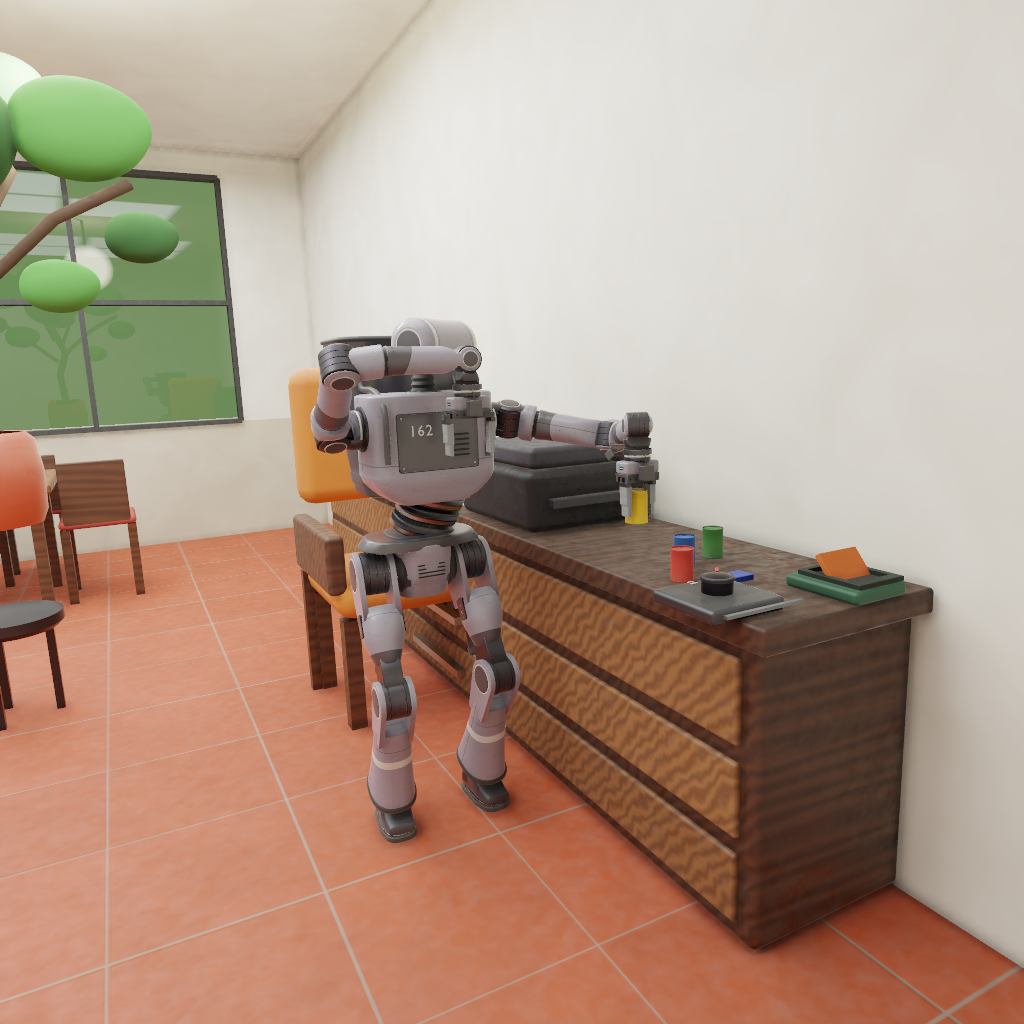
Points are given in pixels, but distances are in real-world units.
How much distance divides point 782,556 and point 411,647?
6.721 ft

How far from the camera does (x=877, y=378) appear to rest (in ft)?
5.872

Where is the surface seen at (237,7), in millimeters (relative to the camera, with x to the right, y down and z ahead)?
(-1319, -2424, 3694)

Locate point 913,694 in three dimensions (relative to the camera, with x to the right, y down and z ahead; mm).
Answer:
(942, 428, 1803)

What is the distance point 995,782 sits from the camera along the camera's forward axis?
165.1 centimetres

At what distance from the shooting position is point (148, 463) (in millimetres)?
6125

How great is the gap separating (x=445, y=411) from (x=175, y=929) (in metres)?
1.426

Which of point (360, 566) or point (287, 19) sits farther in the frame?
point (287, 19)

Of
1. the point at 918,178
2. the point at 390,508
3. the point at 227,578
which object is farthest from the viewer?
the point at 227,578

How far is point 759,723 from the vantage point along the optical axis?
1.610 meters

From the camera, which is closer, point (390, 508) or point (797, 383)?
point (797, 383)

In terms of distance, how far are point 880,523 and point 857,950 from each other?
96.1cm

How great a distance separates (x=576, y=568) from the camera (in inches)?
83.12

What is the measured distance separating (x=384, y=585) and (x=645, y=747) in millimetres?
817

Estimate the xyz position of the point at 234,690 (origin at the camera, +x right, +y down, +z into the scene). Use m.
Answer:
(-1.177, 0.757, 3.262)

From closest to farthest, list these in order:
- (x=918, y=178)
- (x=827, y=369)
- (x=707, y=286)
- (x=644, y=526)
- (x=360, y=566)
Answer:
(x=918, y=178) → (x=827, y=369) → (x=360, y=566) → (x=707, y=286) → (x=644, y=526)

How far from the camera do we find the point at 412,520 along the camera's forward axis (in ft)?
7.022

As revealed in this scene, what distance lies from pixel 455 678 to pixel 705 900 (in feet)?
4.843

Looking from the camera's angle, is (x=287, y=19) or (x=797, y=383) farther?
(x=287, y=19)

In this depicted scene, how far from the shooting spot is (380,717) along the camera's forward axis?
2032 millimetres

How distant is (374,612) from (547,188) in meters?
1.833

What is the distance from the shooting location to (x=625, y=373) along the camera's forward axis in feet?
8.728

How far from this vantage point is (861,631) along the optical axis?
1638mm
